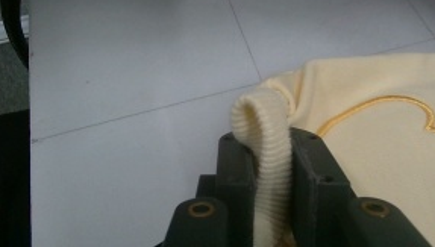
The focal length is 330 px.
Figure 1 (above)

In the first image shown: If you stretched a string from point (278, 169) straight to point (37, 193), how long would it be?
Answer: 10.6 centimetres
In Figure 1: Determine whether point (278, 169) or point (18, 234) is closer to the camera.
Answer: Point (278, 169)
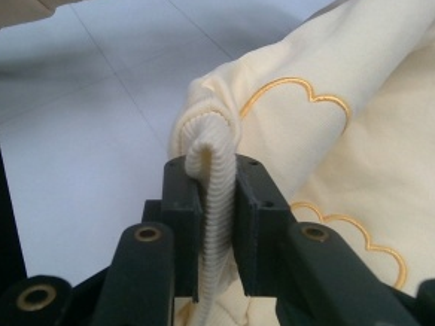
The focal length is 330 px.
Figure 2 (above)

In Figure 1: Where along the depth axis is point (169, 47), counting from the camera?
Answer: 17.2 centimetres
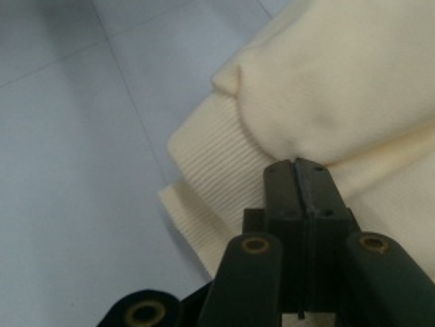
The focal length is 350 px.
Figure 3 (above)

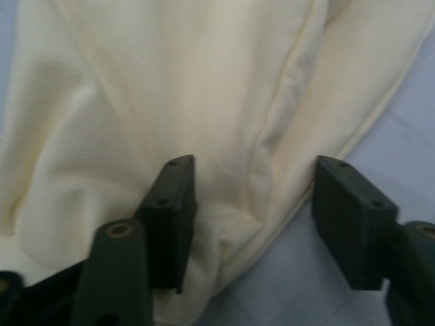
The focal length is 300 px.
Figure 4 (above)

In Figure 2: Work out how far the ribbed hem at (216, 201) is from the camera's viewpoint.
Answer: 9.1 centimetres
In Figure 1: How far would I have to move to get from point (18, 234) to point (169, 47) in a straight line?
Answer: 13.5 centimetres
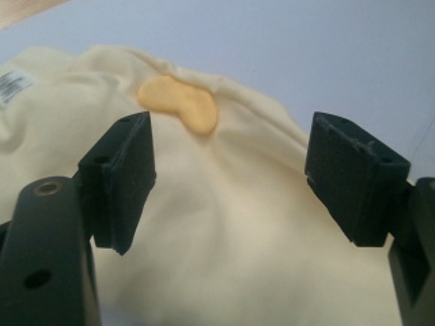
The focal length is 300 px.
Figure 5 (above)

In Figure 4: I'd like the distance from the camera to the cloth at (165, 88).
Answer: 11.0 centimetres
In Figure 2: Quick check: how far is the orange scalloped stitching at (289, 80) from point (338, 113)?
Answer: 2.7 centimetres
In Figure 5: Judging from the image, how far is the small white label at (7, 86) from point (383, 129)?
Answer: 25.4 centimetres
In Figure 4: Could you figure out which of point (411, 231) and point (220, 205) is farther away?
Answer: Point (220, 205)
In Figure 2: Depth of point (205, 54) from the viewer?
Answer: 28.8 centimetres
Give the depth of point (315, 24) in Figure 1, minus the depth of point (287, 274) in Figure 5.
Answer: 2.6 centimetres
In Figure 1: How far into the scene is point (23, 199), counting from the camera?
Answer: 20.1 centimetres
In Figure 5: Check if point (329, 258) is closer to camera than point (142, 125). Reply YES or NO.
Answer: NO
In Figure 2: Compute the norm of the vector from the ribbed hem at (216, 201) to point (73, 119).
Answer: 19.9 centimetres
